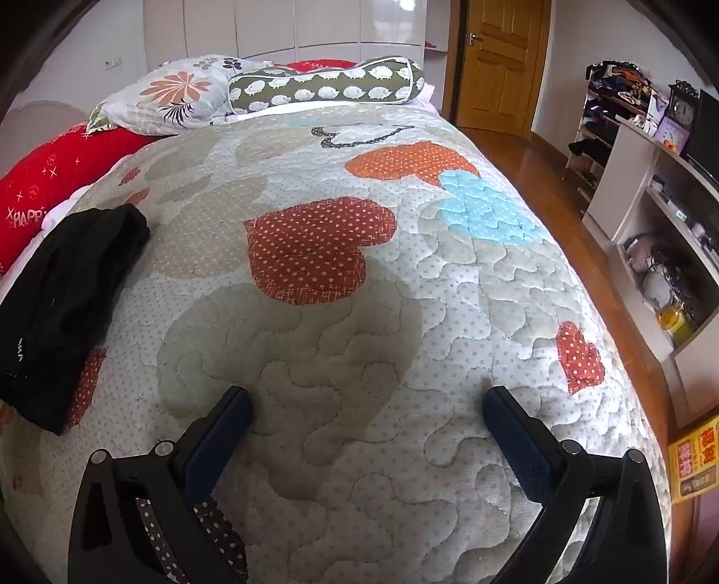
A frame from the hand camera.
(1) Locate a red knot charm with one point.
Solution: not found
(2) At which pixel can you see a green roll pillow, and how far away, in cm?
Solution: 324,88, 41.0 centimeters
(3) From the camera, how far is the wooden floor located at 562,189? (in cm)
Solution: 139.6 centimeters
